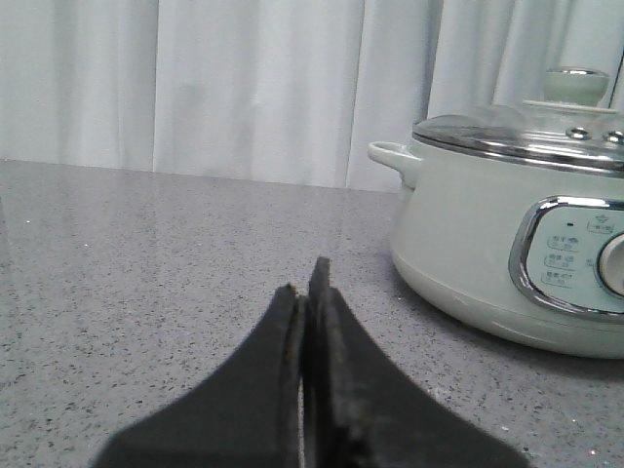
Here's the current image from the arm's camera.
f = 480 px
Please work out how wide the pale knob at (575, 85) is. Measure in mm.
~26 mm
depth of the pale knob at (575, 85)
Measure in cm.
~36.5 cm
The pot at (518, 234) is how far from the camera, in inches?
~11.9 in
